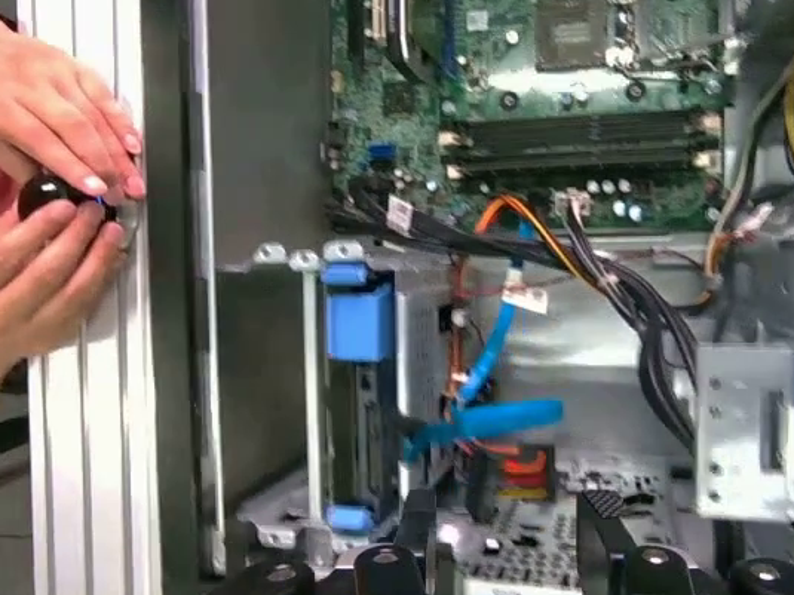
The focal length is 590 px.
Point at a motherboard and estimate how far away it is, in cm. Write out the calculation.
Position in the image: (545, 66)
Edge pixels: (333, 72), (729, 81)
Size in the image = sqrt((729 - 333)^2 + (81 - 72)^2) = 396 px
True size: about 24.9 cm
Depth = focal length * true size / size in the image = 590 * 24.9 / 396 = 37.1 cm
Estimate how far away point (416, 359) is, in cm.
26.5
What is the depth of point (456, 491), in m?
0.32
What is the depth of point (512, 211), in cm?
36.0
